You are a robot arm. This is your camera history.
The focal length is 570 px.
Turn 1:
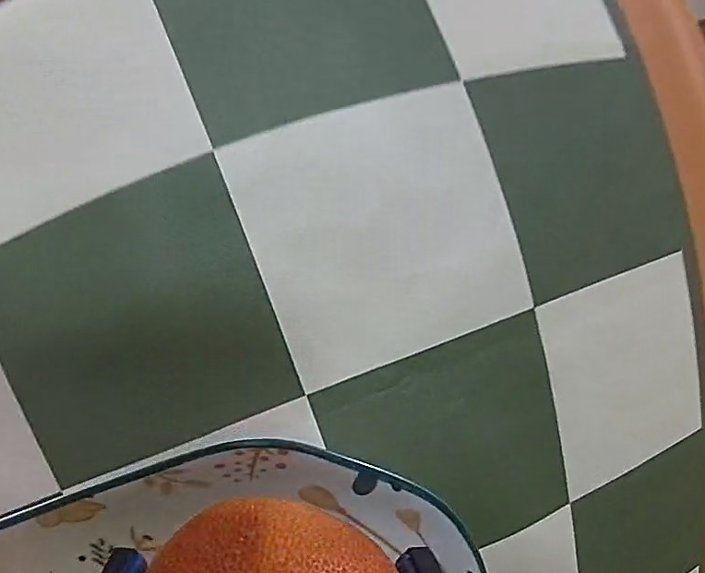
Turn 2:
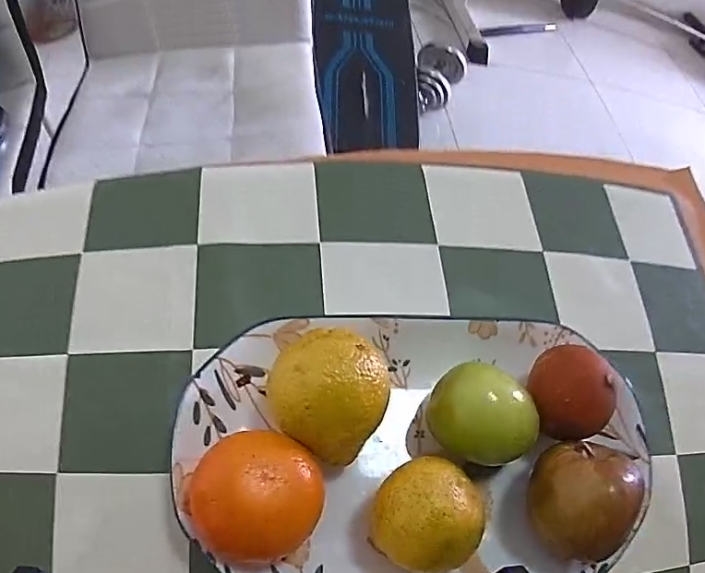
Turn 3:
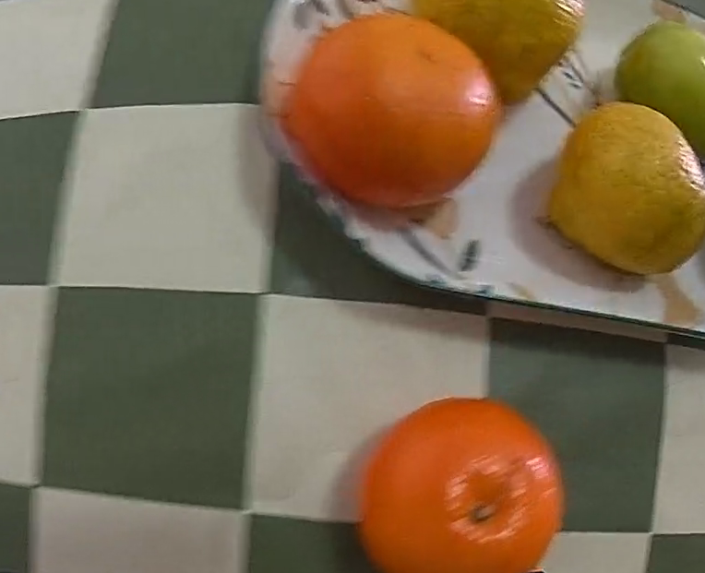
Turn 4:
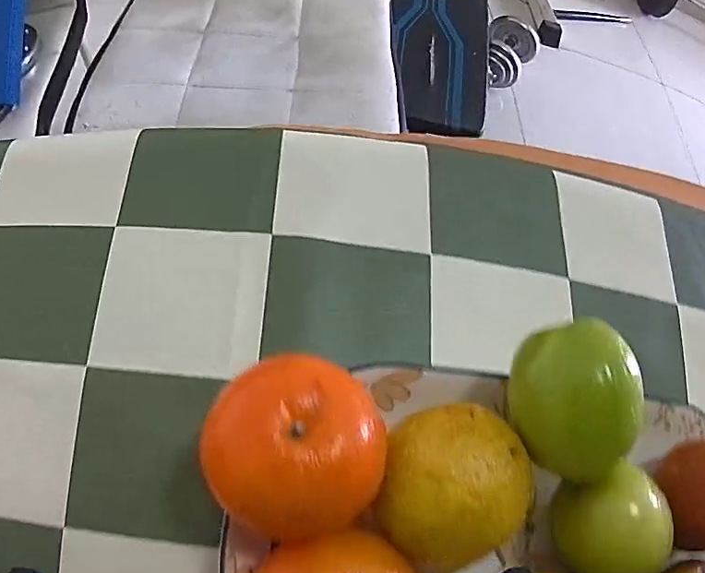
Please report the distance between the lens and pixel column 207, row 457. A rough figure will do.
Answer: Somewhere near 17 centimeters.
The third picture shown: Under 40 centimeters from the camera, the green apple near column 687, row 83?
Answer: Yes
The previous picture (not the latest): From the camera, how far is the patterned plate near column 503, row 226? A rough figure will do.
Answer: The patterned plate near column 503, row 226 sits about 20 centimeters away.
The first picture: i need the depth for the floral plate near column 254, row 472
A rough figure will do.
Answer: Its depth is about 14 centimeters.
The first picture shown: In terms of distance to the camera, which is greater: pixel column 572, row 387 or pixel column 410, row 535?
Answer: Pixel column 572, row 387 sits farther back.
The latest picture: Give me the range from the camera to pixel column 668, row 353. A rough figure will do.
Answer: Maybe 29 centimeters.
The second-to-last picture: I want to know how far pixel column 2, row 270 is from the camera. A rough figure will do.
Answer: I'd say 19 centimeters.
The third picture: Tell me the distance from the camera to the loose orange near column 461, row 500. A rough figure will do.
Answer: Estimated at 14 centimeters.
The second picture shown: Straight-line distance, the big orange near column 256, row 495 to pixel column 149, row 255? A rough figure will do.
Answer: 19 centimeters
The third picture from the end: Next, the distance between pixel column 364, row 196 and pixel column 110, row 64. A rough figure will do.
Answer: About 74 centimeters, straight-line.
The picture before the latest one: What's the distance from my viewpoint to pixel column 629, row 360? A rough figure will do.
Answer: About 20 centimeters.
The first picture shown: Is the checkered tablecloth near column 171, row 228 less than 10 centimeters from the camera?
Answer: No
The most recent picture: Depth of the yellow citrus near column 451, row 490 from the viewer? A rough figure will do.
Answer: It's 18 centimeters away.
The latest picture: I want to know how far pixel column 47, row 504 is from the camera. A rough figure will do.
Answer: Depth: 21 centimeters.
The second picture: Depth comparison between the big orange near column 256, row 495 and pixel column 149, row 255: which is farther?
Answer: Pixel column 149, row 255 sits farther back.
